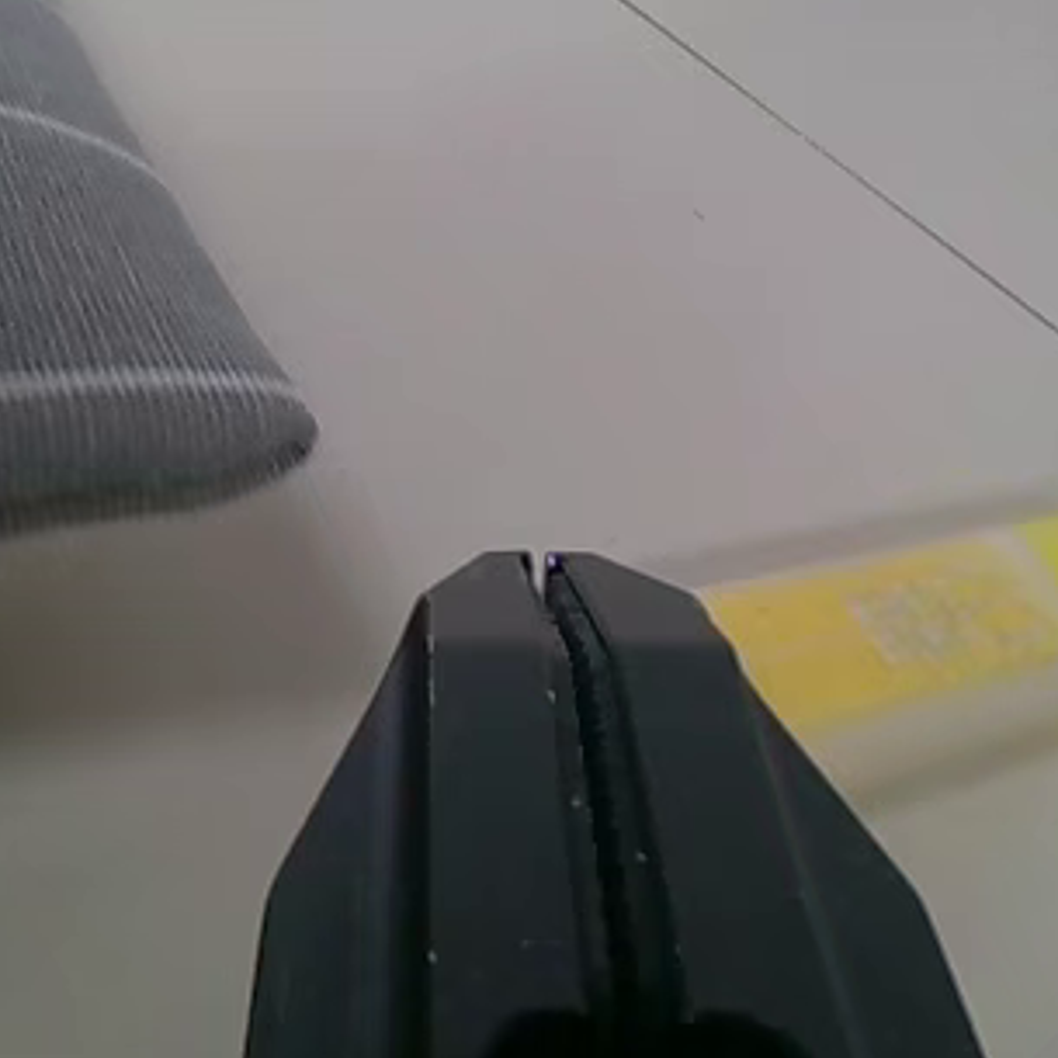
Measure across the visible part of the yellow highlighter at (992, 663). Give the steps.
Physical size: about 2.6 cm
Opposite edges: (965, 534), (1009, 741)
Size in the image = sqrt((1009 - 965)^2 + (741 - 534)^2) = 212 px
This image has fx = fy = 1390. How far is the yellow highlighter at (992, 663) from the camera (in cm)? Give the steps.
Distance from the camera = focal length * physical size / size in the image = 1390 * 2.6 / 212 = 17.0 cm
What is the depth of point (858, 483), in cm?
18.9
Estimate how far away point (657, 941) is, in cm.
6.1
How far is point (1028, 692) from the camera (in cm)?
16.4
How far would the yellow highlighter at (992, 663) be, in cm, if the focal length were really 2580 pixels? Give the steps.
Distance from the camera = focal length * physical size / size in the image = 2580 * 2.6 / 212 = 31.6 cm
